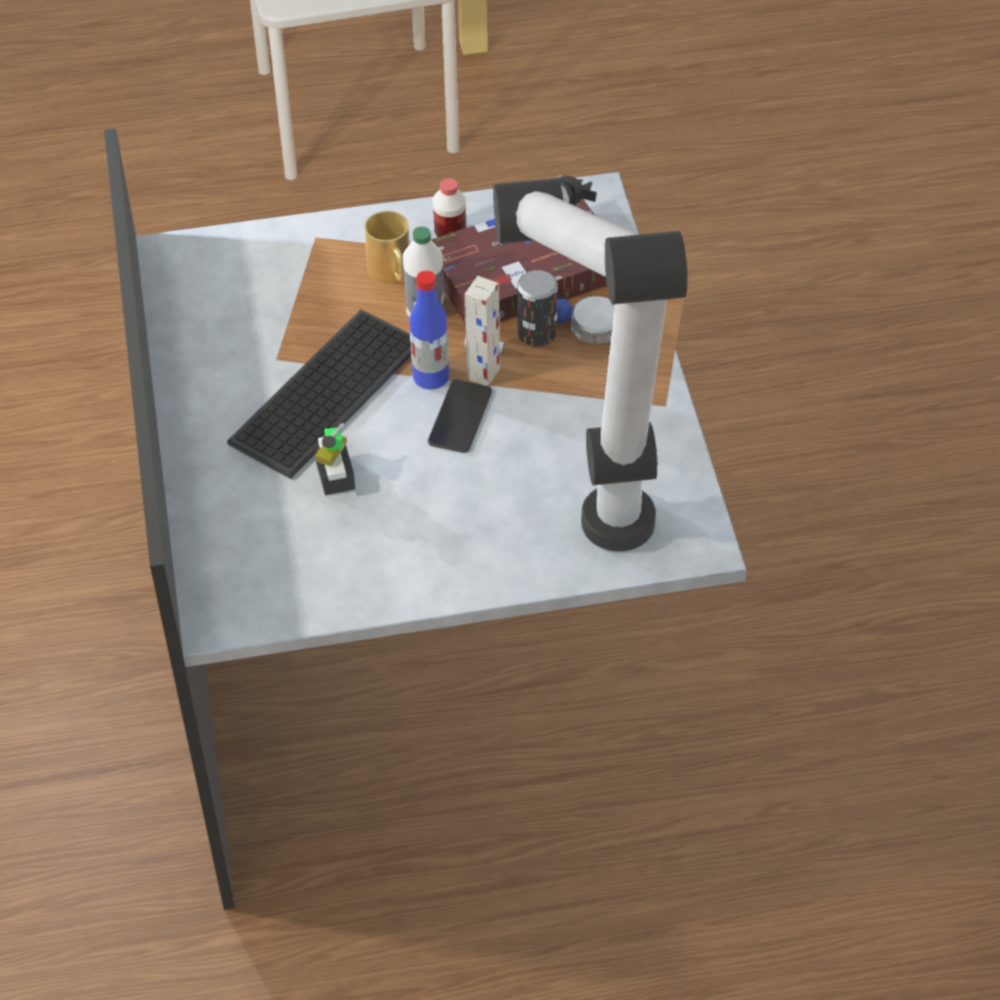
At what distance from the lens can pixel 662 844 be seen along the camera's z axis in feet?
13.095

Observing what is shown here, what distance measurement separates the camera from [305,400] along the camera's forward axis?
3.653 metres

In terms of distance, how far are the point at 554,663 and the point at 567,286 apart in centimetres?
81.0

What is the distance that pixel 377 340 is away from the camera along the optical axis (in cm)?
374.2

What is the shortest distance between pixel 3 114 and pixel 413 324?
6.784 feet

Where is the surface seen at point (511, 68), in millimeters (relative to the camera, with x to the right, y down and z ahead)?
(28, -1033, 5353)

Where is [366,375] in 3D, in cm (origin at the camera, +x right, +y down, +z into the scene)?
(-22.0, -20.6, 369.1)

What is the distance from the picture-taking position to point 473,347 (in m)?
3.634

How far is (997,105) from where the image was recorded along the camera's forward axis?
17.221 feet

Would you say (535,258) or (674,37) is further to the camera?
(674,37)

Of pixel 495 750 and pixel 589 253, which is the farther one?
pixel 495 750

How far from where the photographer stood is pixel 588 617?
431.3 centimetres

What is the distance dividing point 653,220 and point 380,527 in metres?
1.735

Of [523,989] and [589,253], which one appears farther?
[523,989]

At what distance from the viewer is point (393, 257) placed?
3.800 meters

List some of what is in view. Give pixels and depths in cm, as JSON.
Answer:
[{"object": "box", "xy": [482, 330], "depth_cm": 359.2}, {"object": "keyboard", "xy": [323, 393], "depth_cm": 366.3}]

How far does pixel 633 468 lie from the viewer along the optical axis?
3.338 m

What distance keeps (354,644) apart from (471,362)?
0.826m
